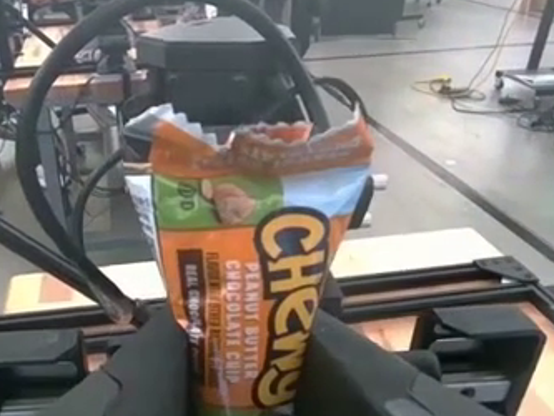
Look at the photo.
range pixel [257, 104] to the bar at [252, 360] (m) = 0.149
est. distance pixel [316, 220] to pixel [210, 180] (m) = 0.016
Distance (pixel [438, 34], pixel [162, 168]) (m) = 6.052
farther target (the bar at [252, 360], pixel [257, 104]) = pixel [257, 104]
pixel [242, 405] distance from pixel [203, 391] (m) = 0.007
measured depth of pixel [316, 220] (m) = 0.078
